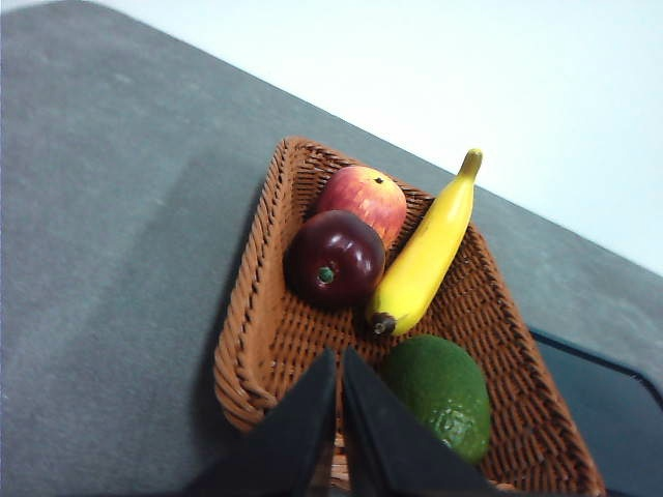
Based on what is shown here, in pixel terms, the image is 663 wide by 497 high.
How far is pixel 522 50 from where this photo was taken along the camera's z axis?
65.8 cm

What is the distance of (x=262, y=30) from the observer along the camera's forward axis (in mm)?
638

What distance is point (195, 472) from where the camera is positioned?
0.21 metres

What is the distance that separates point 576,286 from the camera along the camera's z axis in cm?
62.5

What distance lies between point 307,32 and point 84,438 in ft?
1.91

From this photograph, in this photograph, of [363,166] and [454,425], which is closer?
[454,425]

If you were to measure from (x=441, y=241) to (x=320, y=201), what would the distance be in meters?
0.10

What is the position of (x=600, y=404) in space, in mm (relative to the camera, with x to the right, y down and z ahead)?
(230, 137, 416)

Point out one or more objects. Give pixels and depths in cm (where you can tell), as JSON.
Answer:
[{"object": "red apple", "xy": [365, 200], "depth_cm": 34.3}, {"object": "dark purple round fruit", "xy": [334, 260], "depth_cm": 29.3}, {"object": "brown wicker basket", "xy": [260, 343]}, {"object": "avocado", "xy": [444, 393], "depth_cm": 23.4}, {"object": "yellow banana", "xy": [427, 254], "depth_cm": 35.3}]

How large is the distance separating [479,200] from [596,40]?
0.869ft

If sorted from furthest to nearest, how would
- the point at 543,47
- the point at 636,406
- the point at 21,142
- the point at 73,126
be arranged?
the point at 543,47 > the point at 636,406 > the point at 73,126 > the point at 21,142

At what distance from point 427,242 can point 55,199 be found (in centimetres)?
25.7

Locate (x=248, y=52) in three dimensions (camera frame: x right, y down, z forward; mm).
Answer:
(-126, -273, 654)

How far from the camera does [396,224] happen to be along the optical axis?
1.179 ft

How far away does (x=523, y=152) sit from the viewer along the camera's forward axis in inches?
29.46

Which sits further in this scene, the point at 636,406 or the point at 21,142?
the point at 636,406

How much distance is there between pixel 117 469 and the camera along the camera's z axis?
19.3 cm

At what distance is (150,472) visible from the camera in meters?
0.20
